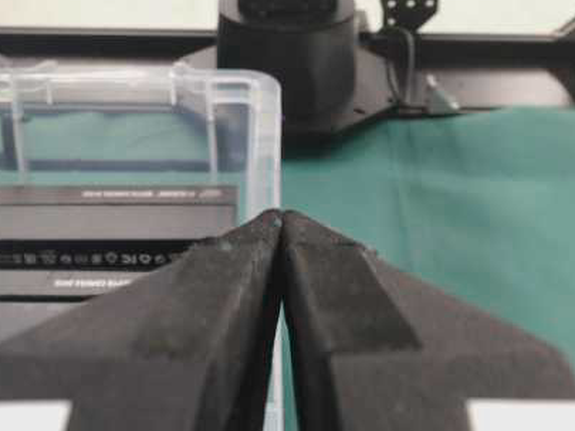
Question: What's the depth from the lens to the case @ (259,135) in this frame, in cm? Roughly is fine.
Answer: 47

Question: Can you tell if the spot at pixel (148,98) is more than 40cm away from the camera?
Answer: Yes.

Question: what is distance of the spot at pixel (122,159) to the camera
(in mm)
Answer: 533

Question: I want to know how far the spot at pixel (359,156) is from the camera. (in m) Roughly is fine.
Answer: 0.74

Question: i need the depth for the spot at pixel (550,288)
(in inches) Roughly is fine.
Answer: 24

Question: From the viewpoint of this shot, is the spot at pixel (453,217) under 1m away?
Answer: Yes.

